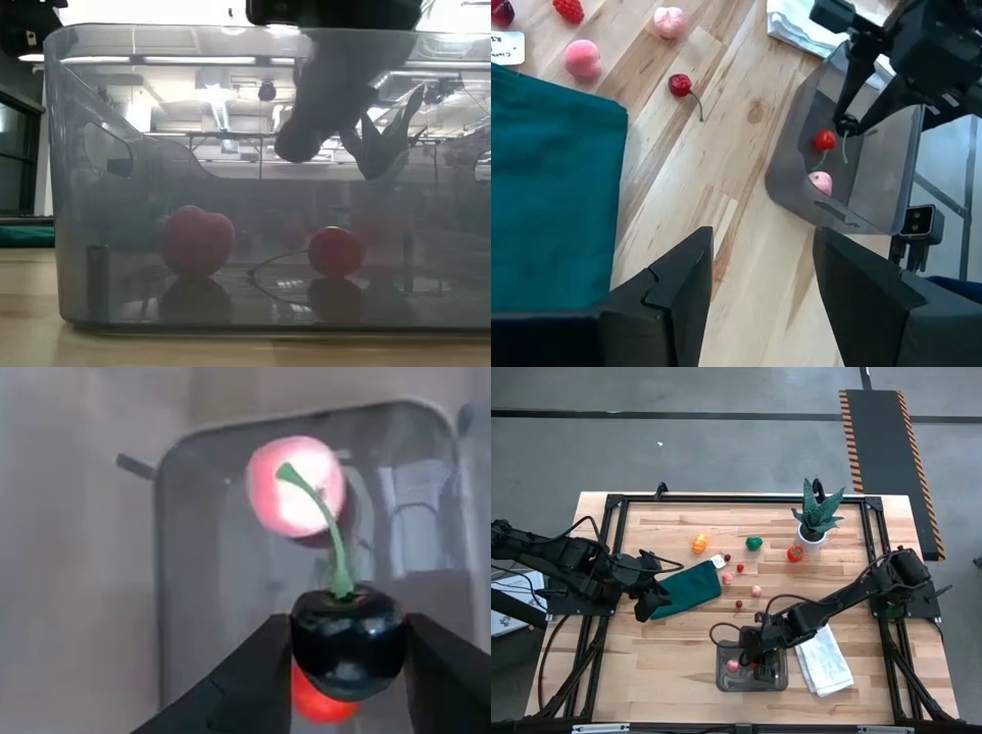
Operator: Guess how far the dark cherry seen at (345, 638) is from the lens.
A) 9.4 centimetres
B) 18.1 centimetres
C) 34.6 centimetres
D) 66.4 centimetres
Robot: A
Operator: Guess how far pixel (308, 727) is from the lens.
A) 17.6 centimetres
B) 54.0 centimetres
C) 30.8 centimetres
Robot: A
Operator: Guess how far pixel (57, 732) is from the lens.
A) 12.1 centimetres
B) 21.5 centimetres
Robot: B
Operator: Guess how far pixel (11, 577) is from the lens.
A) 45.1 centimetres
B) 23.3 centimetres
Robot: B
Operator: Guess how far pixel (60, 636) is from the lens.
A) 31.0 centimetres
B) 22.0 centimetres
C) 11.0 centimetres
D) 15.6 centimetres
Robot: B
